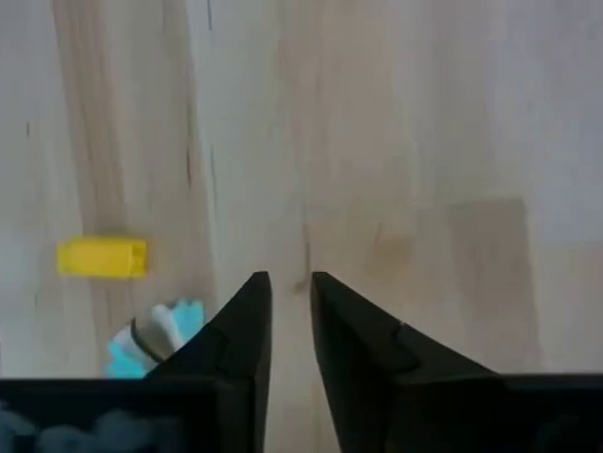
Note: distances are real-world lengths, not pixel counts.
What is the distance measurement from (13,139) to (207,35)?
123 mm

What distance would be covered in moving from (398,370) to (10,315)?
0.783 ft

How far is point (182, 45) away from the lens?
0.627 ft

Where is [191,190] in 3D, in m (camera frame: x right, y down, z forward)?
(-0.054, -0.017, 0.196)

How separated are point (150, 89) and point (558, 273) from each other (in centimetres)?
19.7

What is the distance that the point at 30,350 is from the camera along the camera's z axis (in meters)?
0.216

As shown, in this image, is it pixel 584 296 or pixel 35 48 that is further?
pixel 35 48

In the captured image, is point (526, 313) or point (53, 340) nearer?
point (526, 313)

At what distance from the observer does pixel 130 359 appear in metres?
0.185

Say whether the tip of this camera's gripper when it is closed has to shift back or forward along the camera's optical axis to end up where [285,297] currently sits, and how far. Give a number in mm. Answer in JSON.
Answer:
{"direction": "forward", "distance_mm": 82}

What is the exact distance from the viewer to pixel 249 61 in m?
0.187

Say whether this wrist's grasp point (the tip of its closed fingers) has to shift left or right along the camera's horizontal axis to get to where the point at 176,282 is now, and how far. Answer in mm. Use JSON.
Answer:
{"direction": "left", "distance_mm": 62}

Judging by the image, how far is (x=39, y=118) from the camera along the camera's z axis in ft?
0.675

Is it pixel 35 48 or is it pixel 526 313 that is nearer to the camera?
pixel 526 313

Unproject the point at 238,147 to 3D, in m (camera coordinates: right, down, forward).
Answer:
(-0.030, -0.037, 0.191)

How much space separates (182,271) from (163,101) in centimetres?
8.4

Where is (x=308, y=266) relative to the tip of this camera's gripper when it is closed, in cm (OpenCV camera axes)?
(0.3, 0.0, 8.0)

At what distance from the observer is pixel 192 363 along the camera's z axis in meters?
0.061

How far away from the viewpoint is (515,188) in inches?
6.80

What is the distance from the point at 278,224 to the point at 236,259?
0.027 metres

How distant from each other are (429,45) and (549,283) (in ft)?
0.354

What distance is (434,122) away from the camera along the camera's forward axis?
0.580 ft

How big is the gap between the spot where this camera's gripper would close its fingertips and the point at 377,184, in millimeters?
87

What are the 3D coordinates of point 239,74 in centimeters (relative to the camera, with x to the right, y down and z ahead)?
(-2.9, -7.0, 18.8)

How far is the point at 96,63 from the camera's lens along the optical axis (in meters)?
0.198
